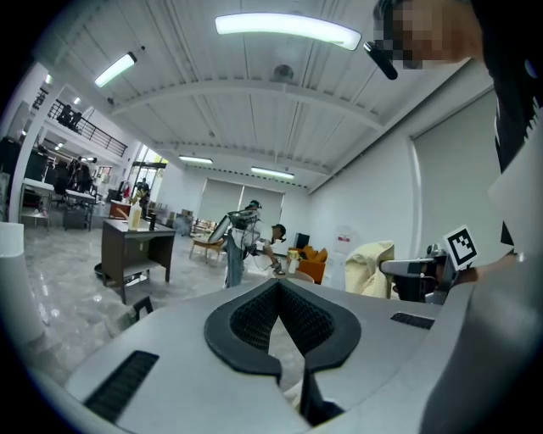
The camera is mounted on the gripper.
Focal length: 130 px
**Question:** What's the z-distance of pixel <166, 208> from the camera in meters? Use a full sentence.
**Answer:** Pixel <166, 208> is at a depth of 4.21m.

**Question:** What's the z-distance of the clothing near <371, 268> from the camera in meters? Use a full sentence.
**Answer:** The clothing near <371, 268> is at a depth of 0.21m.

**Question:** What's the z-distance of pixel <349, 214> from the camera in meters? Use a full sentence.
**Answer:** Pixel <349, 214> is at a depth of 2.32m.

